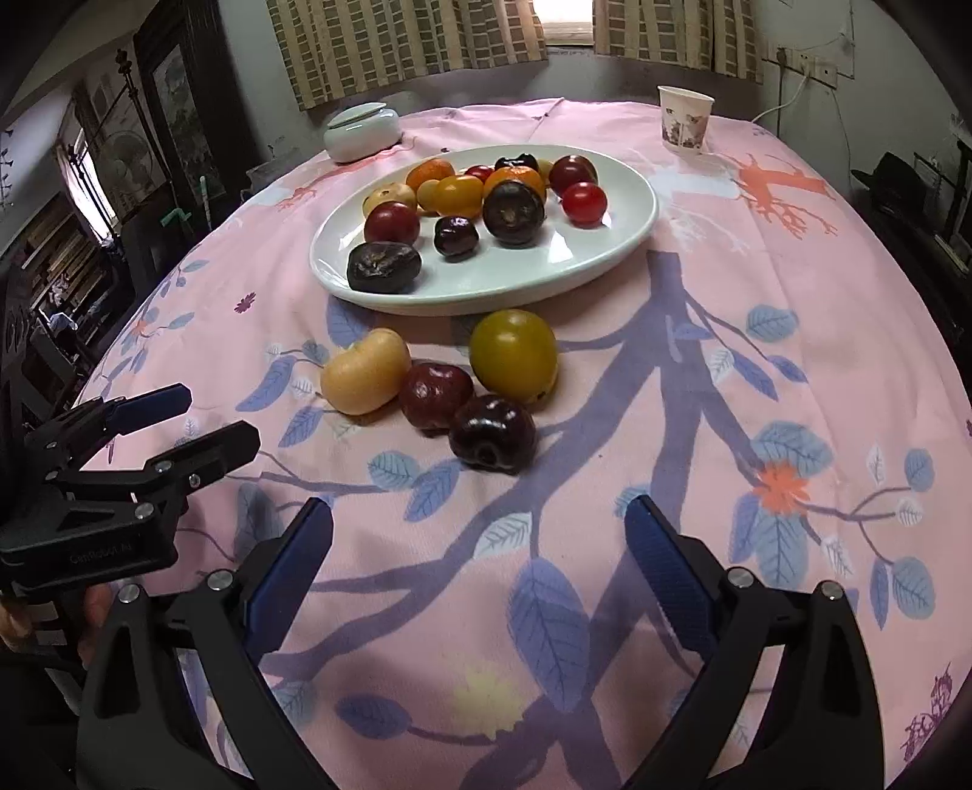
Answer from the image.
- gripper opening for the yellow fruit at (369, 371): 0.044 m.
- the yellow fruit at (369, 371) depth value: 0.158 m.
